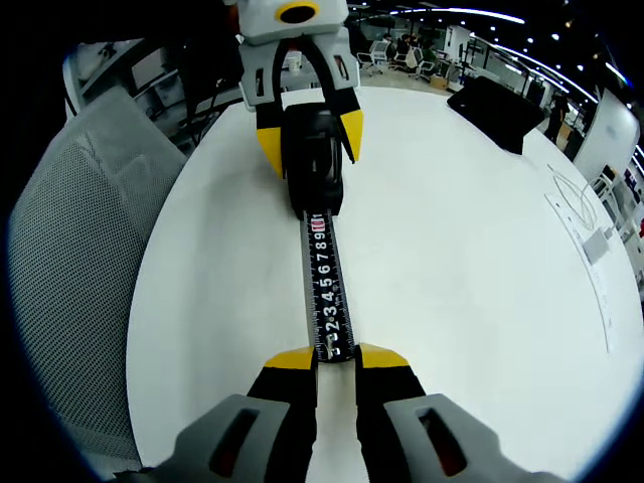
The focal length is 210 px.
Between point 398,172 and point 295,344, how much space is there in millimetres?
200

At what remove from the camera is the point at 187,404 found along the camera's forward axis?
0.097 metres

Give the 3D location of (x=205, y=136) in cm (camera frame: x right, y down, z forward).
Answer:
(-23.6, -21.1, 31.7)

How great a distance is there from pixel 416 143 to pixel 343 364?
28.7cm

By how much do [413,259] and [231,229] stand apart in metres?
0.159

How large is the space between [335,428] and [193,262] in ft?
0.565

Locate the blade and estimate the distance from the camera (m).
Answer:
(327, 292), 0.136 m

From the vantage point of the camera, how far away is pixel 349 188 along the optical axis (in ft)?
0.677

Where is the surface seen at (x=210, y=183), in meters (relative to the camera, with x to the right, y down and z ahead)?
(-0.146, -0.078, 0.225)

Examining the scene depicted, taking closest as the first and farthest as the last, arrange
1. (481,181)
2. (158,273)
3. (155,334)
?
(155,334) < (158,273) < (481,181)

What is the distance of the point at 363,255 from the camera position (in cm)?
16.4

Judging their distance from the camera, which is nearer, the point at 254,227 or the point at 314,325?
the point at 314,325

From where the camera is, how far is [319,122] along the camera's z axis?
13.5 centimetres

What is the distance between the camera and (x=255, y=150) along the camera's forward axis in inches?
10.24

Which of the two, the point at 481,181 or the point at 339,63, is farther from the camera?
the point at 481,181

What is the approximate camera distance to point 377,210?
189mm

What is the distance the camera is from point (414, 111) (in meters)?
0.344

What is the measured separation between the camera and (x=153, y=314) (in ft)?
0.441
